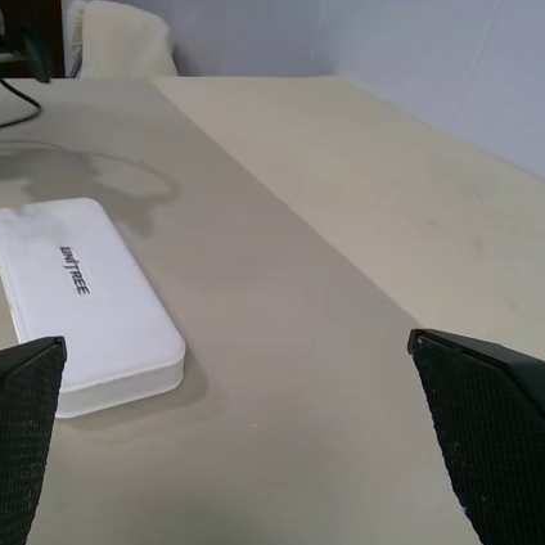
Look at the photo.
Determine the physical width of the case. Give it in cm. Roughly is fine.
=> 9 centimeters.
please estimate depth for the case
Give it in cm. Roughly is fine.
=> 29 centimeters.
